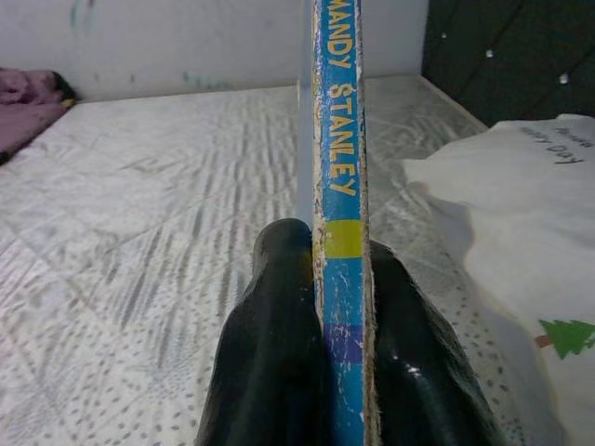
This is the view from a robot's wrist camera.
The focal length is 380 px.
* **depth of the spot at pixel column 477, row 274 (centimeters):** 47.7
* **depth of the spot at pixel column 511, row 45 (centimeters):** 83.6
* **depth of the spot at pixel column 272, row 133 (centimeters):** 101.0
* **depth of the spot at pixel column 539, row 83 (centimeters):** 76.6
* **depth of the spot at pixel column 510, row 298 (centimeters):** 41.8
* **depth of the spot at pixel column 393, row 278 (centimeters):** 7.4
